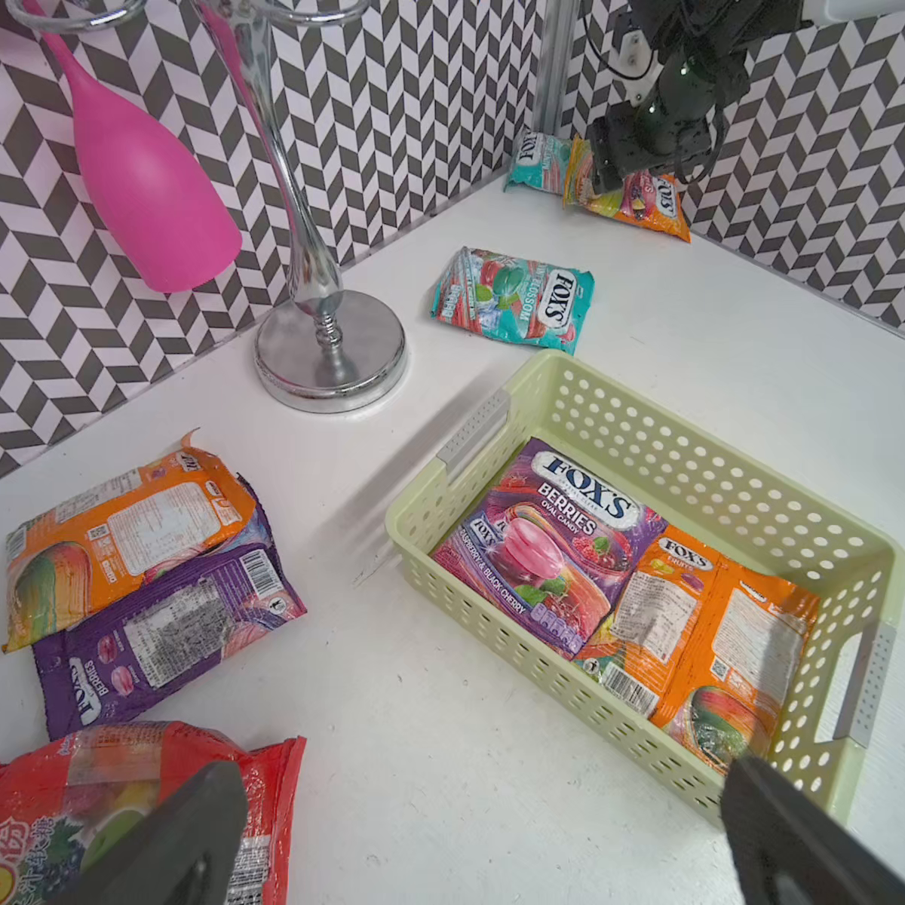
Would you need to subtract from the purple bag at pixel (151,642)'s x-coordinate to reach the centre's x?
Answer: No.
Moving the purple bag at pixel (151,642) which way, right or left, would make it less off-centre in the picture?
Answer: Right.
Which side of the pale green basket at pixel (740,507) do I nudge, left or right, so it ends up closer to the middle of the image?
Answer: Right.
Turning the photo upside down by flipping it top to bottom, on which side would the orange candy bag at pixel (161,513) appear, right or left?
Answer: Left.
